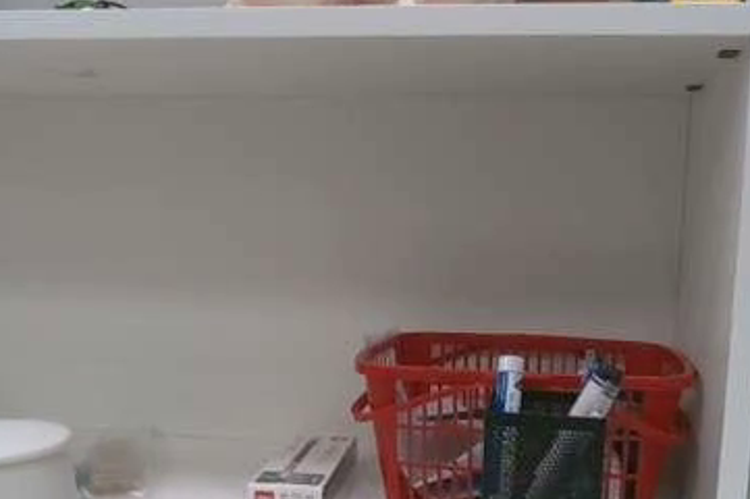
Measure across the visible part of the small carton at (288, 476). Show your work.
Real span ~ 7.1 cm
Opposite edges: (256, 476), (345, 476)
Span in the image = 345 - 256 = 89 px
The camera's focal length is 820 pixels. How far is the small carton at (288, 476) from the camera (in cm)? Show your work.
Depth = focal length * real span / span in the image = 820 * 7.1 / 89 = 65.4 cm
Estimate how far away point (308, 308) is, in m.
0.766
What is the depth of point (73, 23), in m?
0.509
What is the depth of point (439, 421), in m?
0.582
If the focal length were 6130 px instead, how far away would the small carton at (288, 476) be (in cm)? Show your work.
Depth = focal length * real span / span in the image = 6130 * 7.1 / 89 = 489.0 cm
